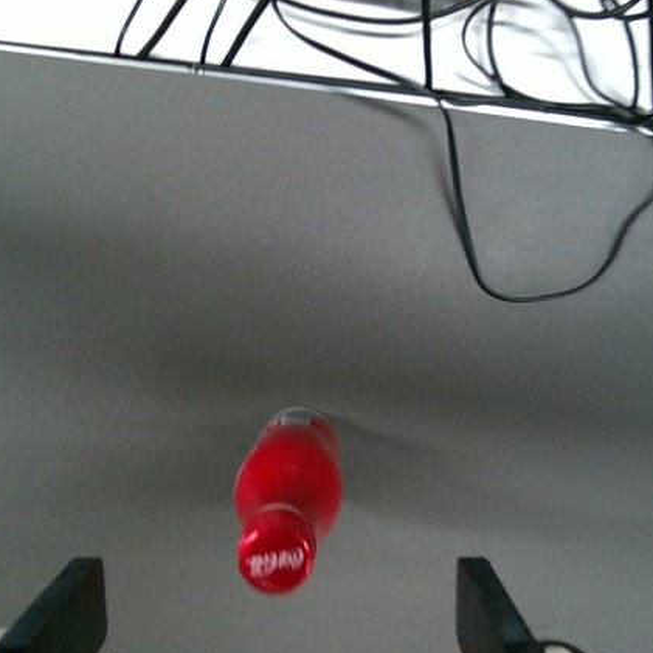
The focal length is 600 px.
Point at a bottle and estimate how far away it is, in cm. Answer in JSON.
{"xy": [289, 483], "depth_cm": 25.3}
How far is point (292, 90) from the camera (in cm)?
37.5
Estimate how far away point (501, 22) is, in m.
0.370
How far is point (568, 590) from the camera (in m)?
0.395
